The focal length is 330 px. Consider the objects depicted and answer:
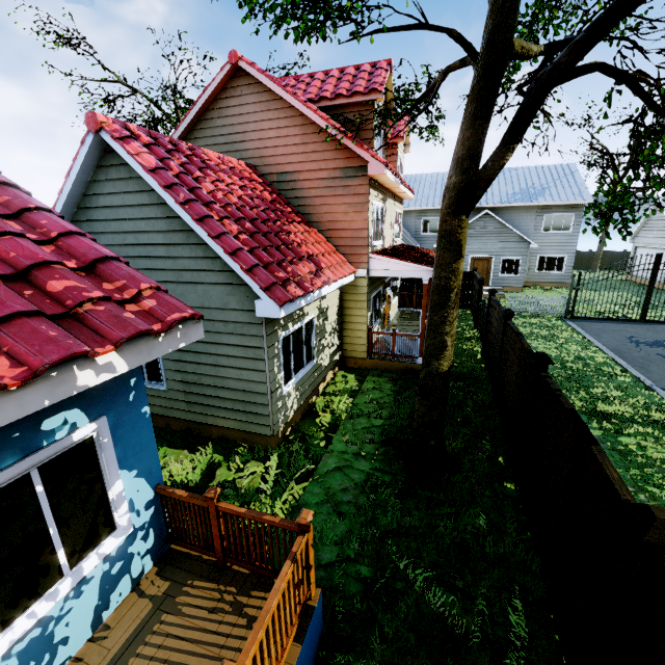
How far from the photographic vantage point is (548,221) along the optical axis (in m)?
25.3

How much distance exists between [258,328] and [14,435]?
13.7ft

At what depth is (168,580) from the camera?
3.79 meters

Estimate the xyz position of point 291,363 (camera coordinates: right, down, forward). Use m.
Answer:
(-0.96, 0.72, 7.81)

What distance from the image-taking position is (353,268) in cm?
1037

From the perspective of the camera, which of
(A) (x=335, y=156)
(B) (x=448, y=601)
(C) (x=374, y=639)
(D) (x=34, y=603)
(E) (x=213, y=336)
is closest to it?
(D) (x=34, y=603)

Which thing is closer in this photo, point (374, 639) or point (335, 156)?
point (374, 639)

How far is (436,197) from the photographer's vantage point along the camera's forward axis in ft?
91.0

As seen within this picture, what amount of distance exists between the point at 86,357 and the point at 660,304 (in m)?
28.1

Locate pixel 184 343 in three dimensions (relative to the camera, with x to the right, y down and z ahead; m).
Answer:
(-1.47, 0.11, 3.30)

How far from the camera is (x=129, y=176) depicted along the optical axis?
6.46 meters

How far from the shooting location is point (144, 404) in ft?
12.0

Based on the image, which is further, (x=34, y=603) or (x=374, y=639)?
(x=374, y=639)

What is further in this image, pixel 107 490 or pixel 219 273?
pixel 219 273

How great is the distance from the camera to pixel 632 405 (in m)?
9.16

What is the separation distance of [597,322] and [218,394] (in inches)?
761

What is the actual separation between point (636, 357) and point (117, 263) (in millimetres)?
16650

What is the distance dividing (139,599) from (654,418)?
37.6 feet

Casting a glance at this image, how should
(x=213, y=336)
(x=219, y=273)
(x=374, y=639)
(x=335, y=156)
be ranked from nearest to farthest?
(x=374, y=639)
(x=219, y=273)
(x=213, y=336)
(x=335, y=156)

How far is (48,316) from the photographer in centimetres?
249

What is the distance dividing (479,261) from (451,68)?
19.0 meters

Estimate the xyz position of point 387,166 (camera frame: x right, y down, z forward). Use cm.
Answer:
(167, -508, 1020)

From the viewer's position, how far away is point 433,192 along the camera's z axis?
93.4 feet
